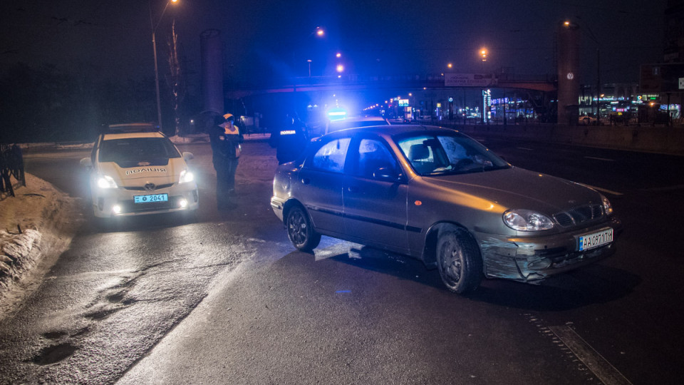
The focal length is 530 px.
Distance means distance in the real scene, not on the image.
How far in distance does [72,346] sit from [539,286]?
4289 mm

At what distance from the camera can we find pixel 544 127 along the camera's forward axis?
3706cm

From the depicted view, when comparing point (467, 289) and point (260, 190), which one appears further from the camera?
point (260, 190)

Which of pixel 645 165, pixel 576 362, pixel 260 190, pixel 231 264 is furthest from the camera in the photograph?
pixel 645 165

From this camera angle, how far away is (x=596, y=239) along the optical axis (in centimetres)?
489

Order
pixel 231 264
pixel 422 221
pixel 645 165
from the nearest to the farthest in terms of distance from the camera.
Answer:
pixel 422 221
pixel 231 264
pixel 645 165

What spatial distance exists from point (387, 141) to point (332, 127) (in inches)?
336

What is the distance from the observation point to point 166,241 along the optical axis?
8141mm

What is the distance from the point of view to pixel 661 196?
10516mm

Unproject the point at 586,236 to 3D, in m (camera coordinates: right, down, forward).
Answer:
(2.24, 0.40, 4.81)

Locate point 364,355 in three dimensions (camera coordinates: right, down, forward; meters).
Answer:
(0.16, 1.18, 3.83)

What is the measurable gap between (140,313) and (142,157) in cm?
611

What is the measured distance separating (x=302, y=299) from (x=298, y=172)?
97.1 inches

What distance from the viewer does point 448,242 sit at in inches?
203

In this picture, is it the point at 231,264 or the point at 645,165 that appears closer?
the point at 231,264

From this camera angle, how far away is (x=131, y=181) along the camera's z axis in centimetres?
934

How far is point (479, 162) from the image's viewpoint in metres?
6.21

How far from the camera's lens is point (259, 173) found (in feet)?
58.3

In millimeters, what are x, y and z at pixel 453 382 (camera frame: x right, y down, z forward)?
(712, 1212, 3359)

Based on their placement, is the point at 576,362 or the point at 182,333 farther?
the point at 182,333

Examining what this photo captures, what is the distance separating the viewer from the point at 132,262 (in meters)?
6.89

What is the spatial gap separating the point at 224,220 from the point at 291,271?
12.9 ft

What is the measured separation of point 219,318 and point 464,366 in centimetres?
225
